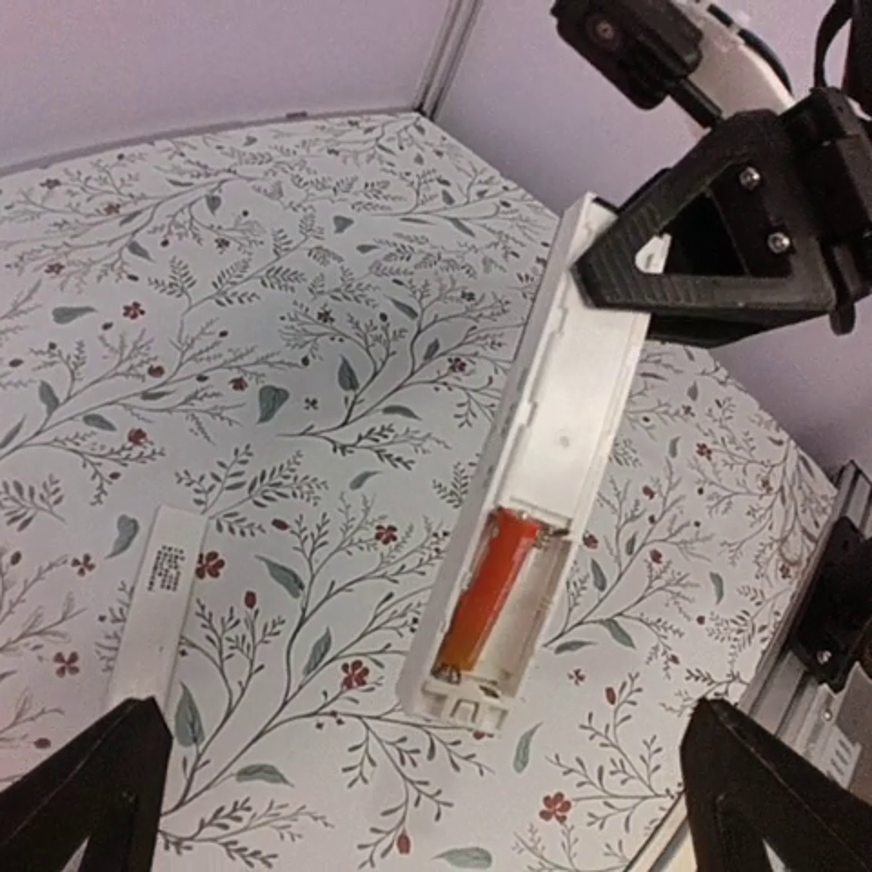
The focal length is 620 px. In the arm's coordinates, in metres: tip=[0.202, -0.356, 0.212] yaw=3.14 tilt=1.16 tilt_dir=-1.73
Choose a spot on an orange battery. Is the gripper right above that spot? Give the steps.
Orange battery: pixel (493, 589)
Spot straight below the gripper: (273, 814)
Offset right in the image ≈ 0.027 m
Offset up in the image ≈ 0.045 m
Image right, in the arm's axes = (cos(yaw), sin(yaw)) = (cos(3.14), sin(3.14)) = (-1.000, 0.002)
Image up, in the arm's axes = (-sin(yaw), cos(yaw)) = (-0.002, -1.000)
Move = offset right * image right + offset up * image up = 0.027 * (-1.000, 0.002) + 0.045 * (-0.002, -1.000) = (-0.027, -0.045) m
Goal = tip + move = (0.202, -0.356) + (-0.027, -0.045) = (0.175, -0.401) m
Distance to move = sqrt((-0.027)^2 + (-0.045)^2) = 0.052 m
Lined up (within 0.02 m)? 0.052 >= 0.02, so no
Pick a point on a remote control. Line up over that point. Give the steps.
Remote control: pixel (565, 420)
Spot straight below the gripper: (273, 814)
Offset right in the image ≈ 0.038 m
Offset up in the image ≈ 0.082 m
Image right, in the arm's axes = (cos(yaw), sin(yaw)) = (cos(3.14), sin(3.14)) = (-1.000, 0.002)
Image up, in the arm's axes = (-sin(yaw), cos(yaw)) = (-0.002, -1.000)
Move = offset right * image right + offset up * image up = 0.038 * (-1.000, 0.002) + 0.082 * (-0.002, -1.000) = (-0.038, -0.082) m
Goal = tip + move = (0.202, -0.356) + (-0.038, -0.082) = (0.164, -0.438) m
Distance to move = sqrt((-0.038)^2 + (-0.082)^2) = 0.090 m
Already lined up (within 0.02 m)? 0.090 >= 0.02, so no
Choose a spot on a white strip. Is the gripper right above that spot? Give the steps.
White strip: pixel (157, 609)
Spot straight below the gripper: (273, 814)
Offset right in the image ≈ -0.070 m
Offset up in the image ≈ 0.092 m
Image right, in the arm's axes = (cos(yaw), sin(yaw)) = (cos(3.14), sin(3.14)) = (-1.000, 0.002)
Image up, in the arm's axes = (-sin(yaw), cos(yaw)) = (-0.002, -1.000)
Move = offset right * image right + offset up * image up = -0.070 * (-1.000, 0.002) + 0.092 * (-0.002, -1.000) = (0.070, -0.092) m
Goal = tip + move = (0.202, -0.356) + (0.070, -0.092) = (0.272, -0.448) m
Distance to move = sqrt(0.070^2 + (-0.092)^2) = 0.116 m
Lined up (within 0.02 m)? 0.116 >= 0.02, so no
